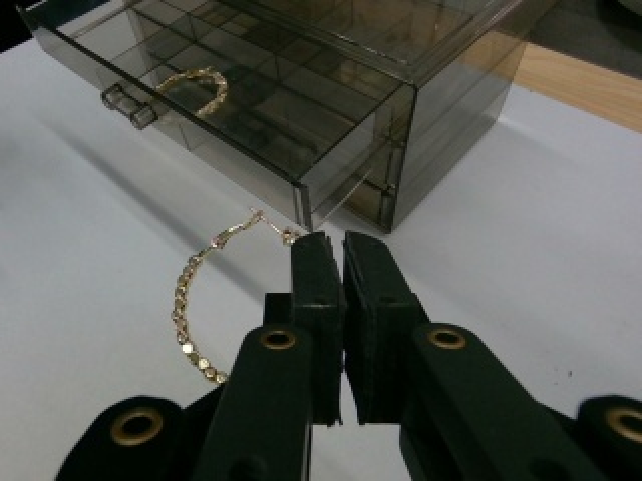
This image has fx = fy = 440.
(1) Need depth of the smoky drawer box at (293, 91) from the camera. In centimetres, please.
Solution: Roughly 23.6 centimetres from the viewpoint.
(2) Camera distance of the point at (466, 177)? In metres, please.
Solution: About 0.291 metres.
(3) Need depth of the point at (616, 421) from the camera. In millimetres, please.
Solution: Roughly 58 millimetres.
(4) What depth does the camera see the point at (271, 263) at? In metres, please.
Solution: Its depth is about 0.252 metres.
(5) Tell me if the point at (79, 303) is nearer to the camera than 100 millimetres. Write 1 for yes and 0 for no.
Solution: 0
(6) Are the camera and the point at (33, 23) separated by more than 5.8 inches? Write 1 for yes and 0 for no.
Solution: 1
